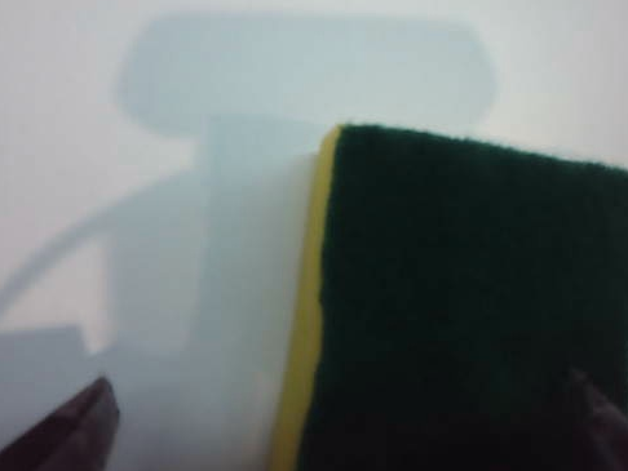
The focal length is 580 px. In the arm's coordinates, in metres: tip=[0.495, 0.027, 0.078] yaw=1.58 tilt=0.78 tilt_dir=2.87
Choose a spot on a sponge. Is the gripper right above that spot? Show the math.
Sponge: at (477, 296)
Going straight down, the gripper lands at: (330, 392)
Gap right in the image ≈ 0.027 m
Gap up in the image ≈ 0.018 m
Image right, in the arm's axes = (cos(yaw), sin(yaw)) = (cos(1.58), sin(1.58)) = (-0.009, 1.000)
Image up, in the arm's axes = (-sin(yaw), cos(yaw)) = (-1.000, -0.009)
Move = gap right * image right + gap up * image up = 0.027 * (-0.009, 1.000) + 0.018 * (-1.000, -0.009) = (-0.018, 0.027) m
Target = tip + move = (0.495, 0.027) + (-0.018, 0.027) = (0.477, 0.054) m
Length of the move = sqrt((-0.018)^2 + 0.027^2) = 0.032 m
Lined up (within 0.02 m)? 0.032 >= 0.02, so no
